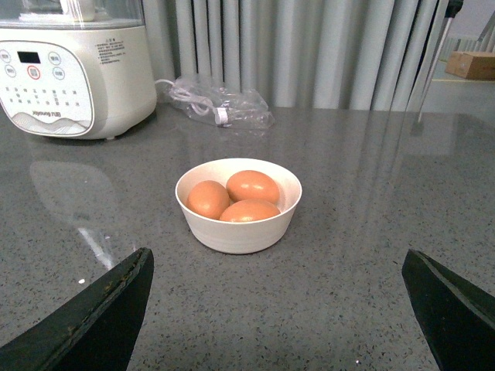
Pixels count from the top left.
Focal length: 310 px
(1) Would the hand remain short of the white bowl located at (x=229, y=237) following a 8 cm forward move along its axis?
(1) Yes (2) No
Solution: (1)
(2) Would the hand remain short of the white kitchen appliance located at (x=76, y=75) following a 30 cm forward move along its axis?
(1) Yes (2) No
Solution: (1)
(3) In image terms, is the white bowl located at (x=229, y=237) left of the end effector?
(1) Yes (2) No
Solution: (1)
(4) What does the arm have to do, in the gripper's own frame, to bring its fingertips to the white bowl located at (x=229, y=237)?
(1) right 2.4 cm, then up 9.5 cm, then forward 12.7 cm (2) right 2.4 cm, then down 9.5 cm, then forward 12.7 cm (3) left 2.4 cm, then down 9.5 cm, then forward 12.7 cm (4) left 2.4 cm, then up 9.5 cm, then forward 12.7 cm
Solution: (3)
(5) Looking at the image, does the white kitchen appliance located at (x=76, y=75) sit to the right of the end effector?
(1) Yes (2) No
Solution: (2)
